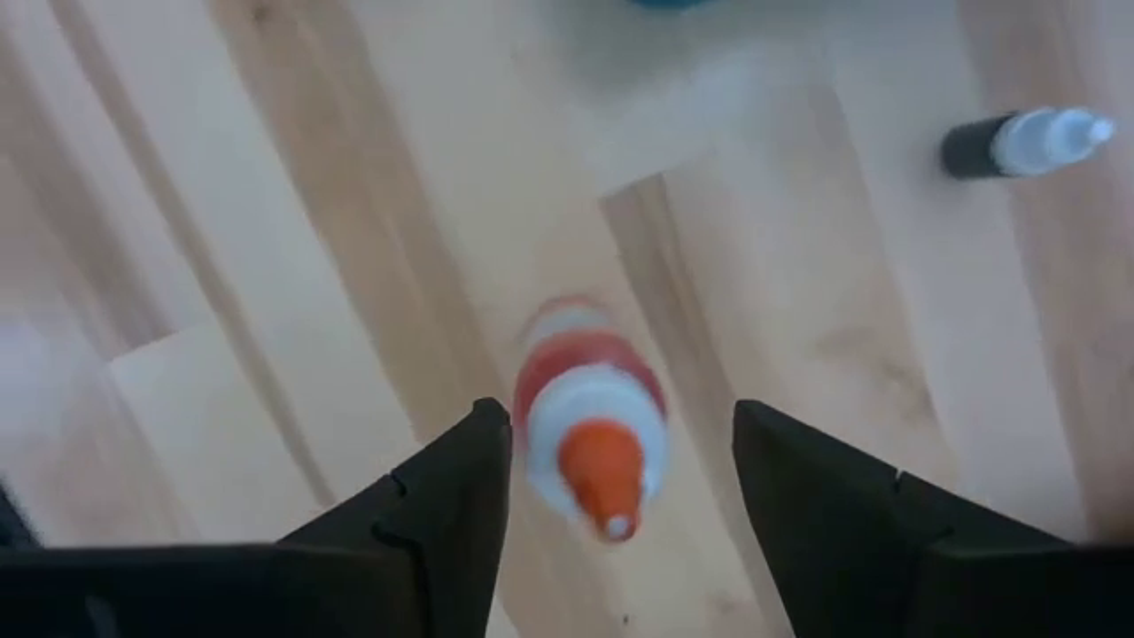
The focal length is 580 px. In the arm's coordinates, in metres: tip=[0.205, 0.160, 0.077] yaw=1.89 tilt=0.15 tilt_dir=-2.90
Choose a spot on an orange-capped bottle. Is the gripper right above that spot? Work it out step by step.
Orange-capped bottle: pixel (585, 399)
Where the gripper would land: (625, 420)
Offset right in the picture ~ -0.007 m
Offset up in the picture ~ 0.003 m
Picture right, in the arm's axes = (cos(yaw), sin(yaw)) = (cos(1.89), sin(1.89)) = (-0.314, 0.949)
Picture up, in the arm's axes = (-sin(yaw), cos(yaw)) = (-0.949, -0.314)
Move = offset right * picture right + offset up * picture up = -0.007 * (-0.314, 0.949) + 0.003 * (-0.949, -0.314) = (-0.001, -0.008) m
New position = tip + move = (0.205, 0.160) + (-0.001, -0.008) = (0.204, 0.152) m
Length of the move = sqrt((-0.001)**2 + (-0.008)**2) = 0.008 m
Lined up (within 0.02 m)? 0.008 < 0.02, so yes
